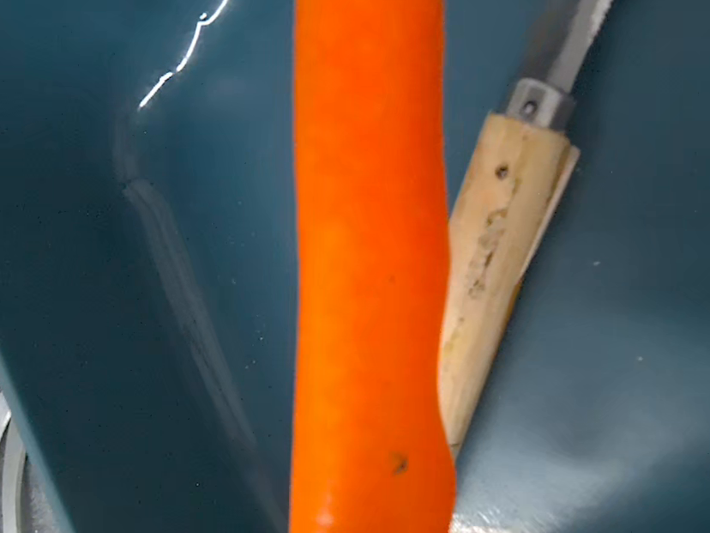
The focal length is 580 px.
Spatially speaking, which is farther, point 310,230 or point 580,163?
point 580,163

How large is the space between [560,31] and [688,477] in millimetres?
104

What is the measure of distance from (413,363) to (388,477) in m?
0.013

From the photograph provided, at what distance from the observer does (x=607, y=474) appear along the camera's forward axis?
0.477 ft

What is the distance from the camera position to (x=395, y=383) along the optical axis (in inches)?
2.62

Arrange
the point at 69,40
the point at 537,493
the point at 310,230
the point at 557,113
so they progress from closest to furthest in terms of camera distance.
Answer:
the point at 310,230 < the point at 557,113 < the point at 537,493 < the point at 69,40

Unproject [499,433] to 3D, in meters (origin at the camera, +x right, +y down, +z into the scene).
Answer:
(0.041, 0.045, 0.159)

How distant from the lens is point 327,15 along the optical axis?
6.6 centimetres

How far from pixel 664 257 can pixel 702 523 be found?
0.062m

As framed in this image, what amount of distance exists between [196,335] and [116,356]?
0.028m

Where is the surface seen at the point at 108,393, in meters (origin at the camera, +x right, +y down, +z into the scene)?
(-0.077, 0.038, 0.179)

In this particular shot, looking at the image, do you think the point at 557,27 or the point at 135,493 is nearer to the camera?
the point at 557,27

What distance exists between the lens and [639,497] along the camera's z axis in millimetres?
142

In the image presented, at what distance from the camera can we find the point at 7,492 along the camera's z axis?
0.304m

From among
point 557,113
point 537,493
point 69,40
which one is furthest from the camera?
point 69,40

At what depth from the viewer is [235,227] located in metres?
0.200

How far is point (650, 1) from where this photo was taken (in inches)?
5.34

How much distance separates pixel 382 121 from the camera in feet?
0.214

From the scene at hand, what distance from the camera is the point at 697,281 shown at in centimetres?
13.4

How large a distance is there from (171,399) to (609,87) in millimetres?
155

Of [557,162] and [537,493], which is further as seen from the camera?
[537,493]

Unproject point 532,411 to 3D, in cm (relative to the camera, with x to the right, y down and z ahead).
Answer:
(4.9, 3.8, 15.5)
